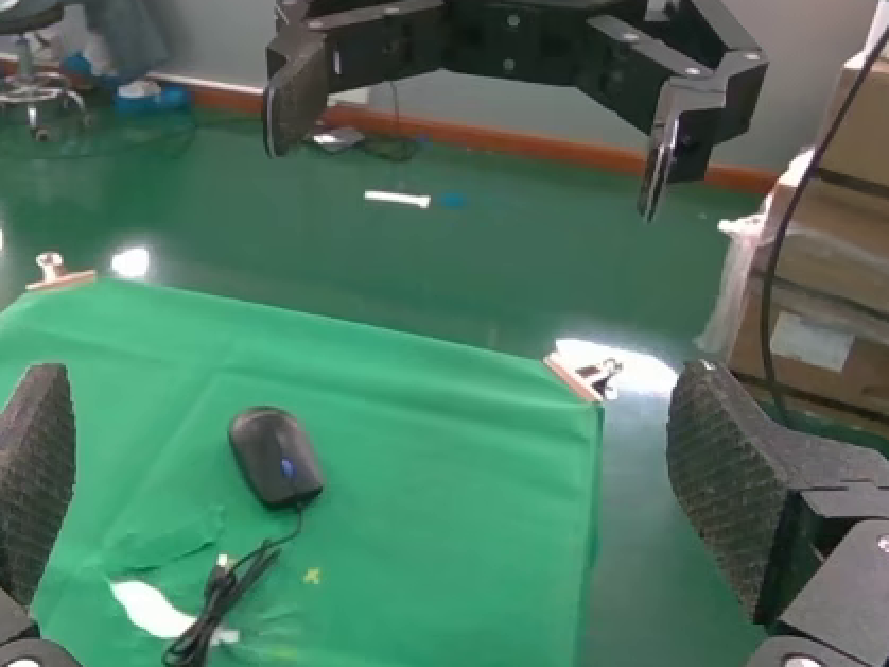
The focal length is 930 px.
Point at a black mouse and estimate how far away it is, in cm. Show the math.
Location: (274, 455)
Opposite edges: (240, 473), (311, 442)
Span in pixels = sqrt((311 - 240)**2 + (473 - 442)**2) = 77 px
True span ~ 6.0 cm
Distance from the camera = focal length * true span / span in pixels = 930 * 6.0 / 77 = 72.5 cm
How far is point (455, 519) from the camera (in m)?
0.715
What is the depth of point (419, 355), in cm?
88.6
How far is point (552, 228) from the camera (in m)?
2.600
